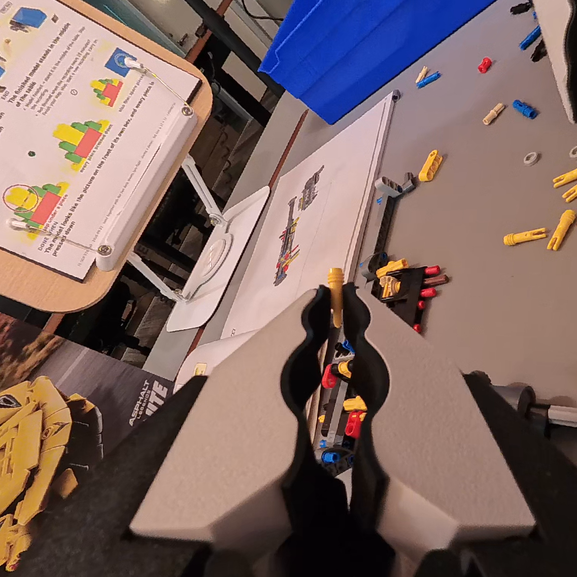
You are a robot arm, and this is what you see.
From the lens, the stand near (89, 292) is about 0.45 m away.
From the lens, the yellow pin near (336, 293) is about 0.14 m away.
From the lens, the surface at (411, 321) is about 0.23 m away.
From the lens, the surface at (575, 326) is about 0.16 m away.
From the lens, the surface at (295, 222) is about 0.46 m away.
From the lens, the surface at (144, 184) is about 0.48 m away.
